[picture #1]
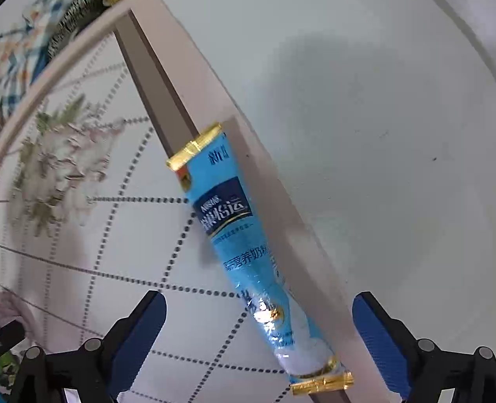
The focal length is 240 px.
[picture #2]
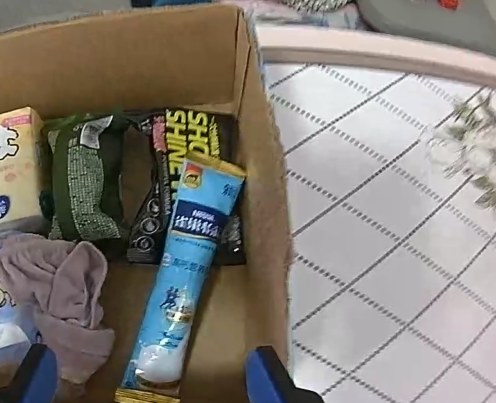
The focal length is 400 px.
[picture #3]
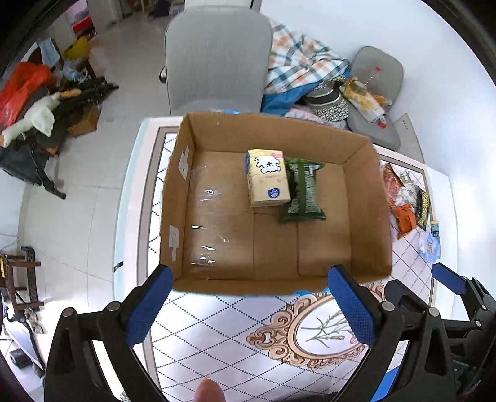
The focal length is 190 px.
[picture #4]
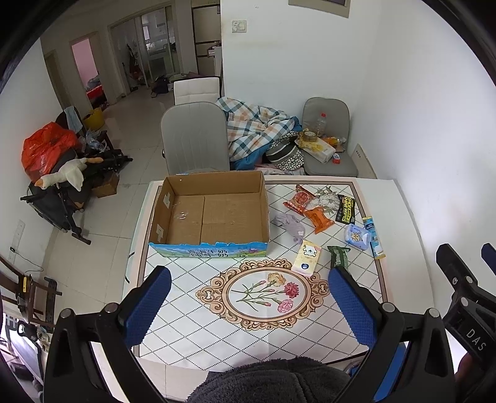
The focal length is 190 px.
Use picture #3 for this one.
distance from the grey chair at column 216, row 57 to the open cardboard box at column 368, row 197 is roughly 26 inches
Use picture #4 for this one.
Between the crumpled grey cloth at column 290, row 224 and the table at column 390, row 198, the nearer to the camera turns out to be the crumpled grey cloth.
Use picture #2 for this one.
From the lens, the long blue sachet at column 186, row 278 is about 10 inches away.
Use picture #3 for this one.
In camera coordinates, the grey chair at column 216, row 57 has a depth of 20 inches.
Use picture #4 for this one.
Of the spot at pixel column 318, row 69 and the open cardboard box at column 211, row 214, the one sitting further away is the spot at pixel column 318, row 69.
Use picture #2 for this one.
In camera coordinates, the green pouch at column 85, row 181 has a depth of 10 inches.
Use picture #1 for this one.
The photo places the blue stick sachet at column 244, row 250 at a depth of 5 inches.
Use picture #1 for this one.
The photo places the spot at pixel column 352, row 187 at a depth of 5 inches.
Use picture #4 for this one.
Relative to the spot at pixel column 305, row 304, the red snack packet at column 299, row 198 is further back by 7 inches.
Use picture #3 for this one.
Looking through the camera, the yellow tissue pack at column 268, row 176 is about 12 inches away.
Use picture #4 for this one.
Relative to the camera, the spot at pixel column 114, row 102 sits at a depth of 124 inches.
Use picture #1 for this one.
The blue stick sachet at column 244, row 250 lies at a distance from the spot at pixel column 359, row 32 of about 7 inches.
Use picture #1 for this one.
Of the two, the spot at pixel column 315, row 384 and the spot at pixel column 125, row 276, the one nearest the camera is the spot at pixel column 315, row 384.
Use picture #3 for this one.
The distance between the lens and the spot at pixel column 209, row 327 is 11 inches.
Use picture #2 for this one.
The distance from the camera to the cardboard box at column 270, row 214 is 9 inches.
